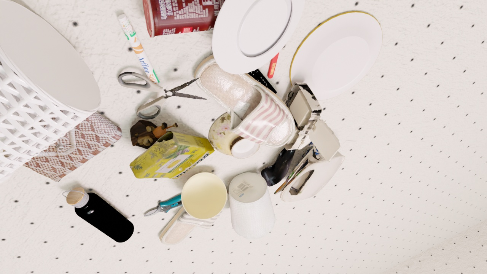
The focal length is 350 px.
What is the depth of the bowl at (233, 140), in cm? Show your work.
Edges: (214, 120), (250, 156)
Actual span ≈ 11.9 cm
Span in pixels = √((250 − 214)² + (156 − 120)²) = 51 px
Distance from the camera = focal length × actual span / span in pixels = 350 × 11.9 / 51 = 81.7 cm
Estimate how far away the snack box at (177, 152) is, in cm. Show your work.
Edges: (140, 178), (196, 136)
Actual span ≈ 15.2 cm
Span in pixels = √((196 − 140)² + (178 − 136)²) = 70 px
Distance from the camera = focal length × actual span / span in pixels = 350 × 15.2 / 70 = 76.0 cm
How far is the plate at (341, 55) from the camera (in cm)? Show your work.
Edges: (364, 11), (292, 83)
Actual span ≈ 22.8 cm
Span in pixels = √((364 − 292)² + (83 − 11)²) = 102 px
Distance from the camera = focal length × actual span / span in pixels = 350 × 22.8 / 102 = 78.2 cm
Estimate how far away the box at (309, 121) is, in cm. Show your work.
Edges: (293, 84), (331, 158)
Actual span ≈ 19.0 cm
Span in pixels = √((331 − 293)² + (158 − 84)²) = 83 px
Distance from the camera = focal length × actual span / span in pixels = 350 × 19.0 / 83 = 80.1 cm
